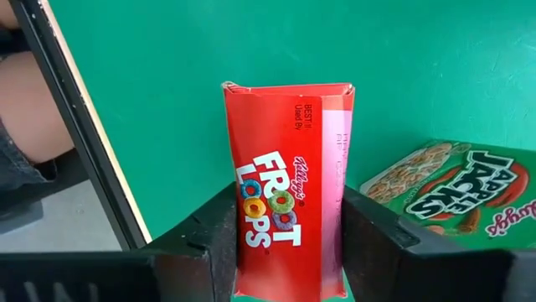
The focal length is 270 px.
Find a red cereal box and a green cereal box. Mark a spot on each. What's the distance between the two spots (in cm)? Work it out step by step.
Red cereal box: at (289, 121), depth ≈ 8.1 cm
Green cereal box: at (458, 185), depth ≈ 13.9 cm
Difference across the image ≈ 9.6 cm
Depth difference = 13.9 − 8.1 = 5.8 cm
Straight-line distance = √(difference across the image² + depth difference²) = √(9.6² + 5.8²) = 11.2 cm
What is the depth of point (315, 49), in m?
0.197
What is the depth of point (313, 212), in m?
0.084
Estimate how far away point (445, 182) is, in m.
0.147
